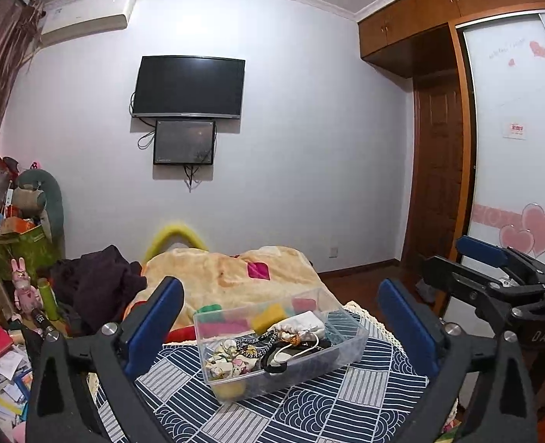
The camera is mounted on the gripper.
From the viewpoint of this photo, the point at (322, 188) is 72 in away.
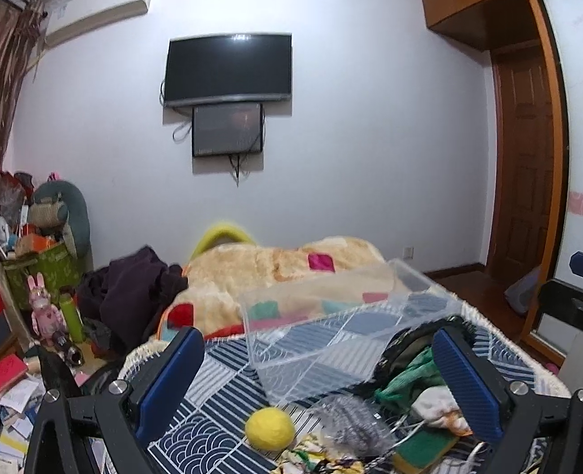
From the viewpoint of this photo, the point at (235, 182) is 61 in away.
